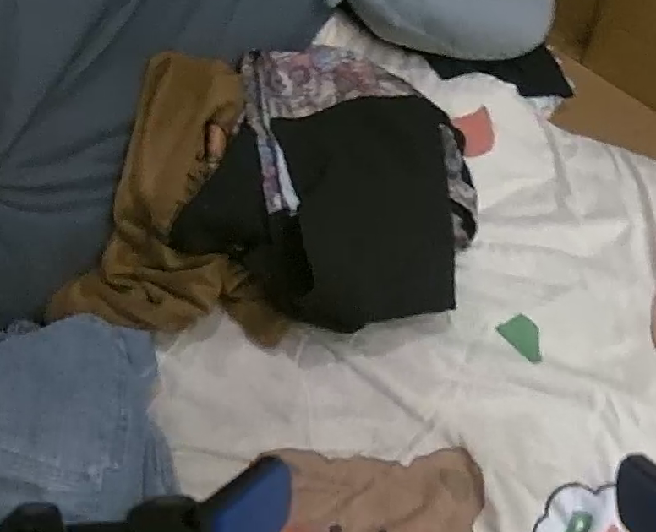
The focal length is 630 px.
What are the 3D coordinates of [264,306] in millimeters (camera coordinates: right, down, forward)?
(-64, 40, 625)

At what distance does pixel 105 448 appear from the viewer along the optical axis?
474 millimetres

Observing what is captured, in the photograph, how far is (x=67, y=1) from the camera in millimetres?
520

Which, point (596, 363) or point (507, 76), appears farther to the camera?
point (507, 76)

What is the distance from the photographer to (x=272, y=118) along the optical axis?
25.20 inches

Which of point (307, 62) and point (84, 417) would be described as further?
point (307, 62)

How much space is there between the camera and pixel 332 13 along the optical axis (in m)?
0.762

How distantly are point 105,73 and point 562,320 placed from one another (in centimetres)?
53.7

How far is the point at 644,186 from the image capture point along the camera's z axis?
2.253 ft

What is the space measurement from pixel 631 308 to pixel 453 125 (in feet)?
0.945

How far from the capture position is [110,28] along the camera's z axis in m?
0.567

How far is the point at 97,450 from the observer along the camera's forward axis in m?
0.469

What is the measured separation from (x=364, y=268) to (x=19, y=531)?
468mm

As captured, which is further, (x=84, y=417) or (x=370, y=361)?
(x=370, y=361)

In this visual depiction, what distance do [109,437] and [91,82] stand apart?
342 mm

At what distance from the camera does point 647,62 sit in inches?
29.59

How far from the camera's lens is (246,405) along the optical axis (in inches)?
23.83

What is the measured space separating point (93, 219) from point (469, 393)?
43.1 cm

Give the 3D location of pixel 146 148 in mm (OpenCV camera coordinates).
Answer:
(-188, -120, 618)

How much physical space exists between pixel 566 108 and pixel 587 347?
1.154 feet

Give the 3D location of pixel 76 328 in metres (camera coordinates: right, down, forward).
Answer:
(-0.227, 0.052, 0.528)
